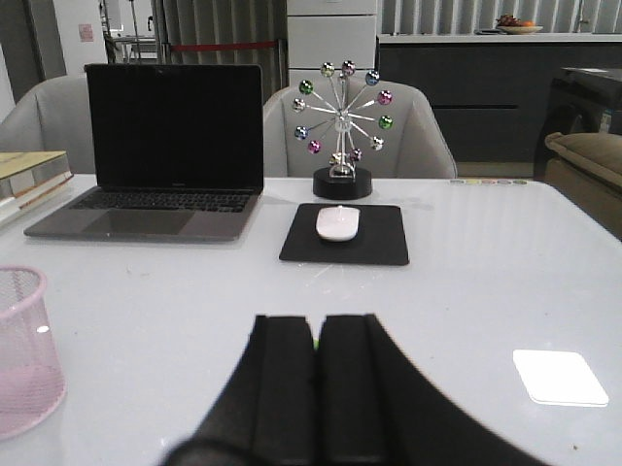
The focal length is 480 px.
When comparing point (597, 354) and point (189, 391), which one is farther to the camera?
point (597, 354)

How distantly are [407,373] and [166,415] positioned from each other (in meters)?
0.33

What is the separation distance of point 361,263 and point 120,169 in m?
0.50

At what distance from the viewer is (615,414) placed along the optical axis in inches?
14.41

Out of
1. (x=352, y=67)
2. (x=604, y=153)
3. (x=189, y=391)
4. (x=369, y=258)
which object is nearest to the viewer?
(x=189, y=391)

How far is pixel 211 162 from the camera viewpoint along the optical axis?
2.742 ft

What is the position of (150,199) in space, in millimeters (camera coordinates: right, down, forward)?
(-261, -37, 793)

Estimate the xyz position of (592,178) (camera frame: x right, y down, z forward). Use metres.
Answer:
(0.813, -0.125, 1.380)

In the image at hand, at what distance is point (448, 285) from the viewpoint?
542 mm

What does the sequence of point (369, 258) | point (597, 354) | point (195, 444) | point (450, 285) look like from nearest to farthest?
point (195, 444) < point (597, 354) < point (450, 285) < point (369, 258)

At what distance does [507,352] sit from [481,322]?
0.05 meters

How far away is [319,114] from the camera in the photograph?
1072 mm

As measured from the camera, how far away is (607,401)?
0.38 metres

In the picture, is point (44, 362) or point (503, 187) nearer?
point (44, 362)

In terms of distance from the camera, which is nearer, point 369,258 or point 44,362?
point 44,362

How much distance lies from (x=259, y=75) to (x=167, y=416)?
583 millimetres

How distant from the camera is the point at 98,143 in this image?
0.84m

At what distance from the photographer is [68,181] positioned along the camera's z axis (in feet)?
2.81

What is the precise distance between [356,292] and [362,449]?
45.8 centimetres

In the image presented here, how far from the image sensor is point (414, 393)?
86mm

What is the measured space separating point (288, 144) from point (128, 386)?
75.6 cm

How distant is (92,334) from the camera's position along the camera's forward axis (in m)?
0.47

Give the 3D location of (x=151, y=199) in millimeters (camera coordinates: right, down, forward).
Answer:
(-259, -37, 793)
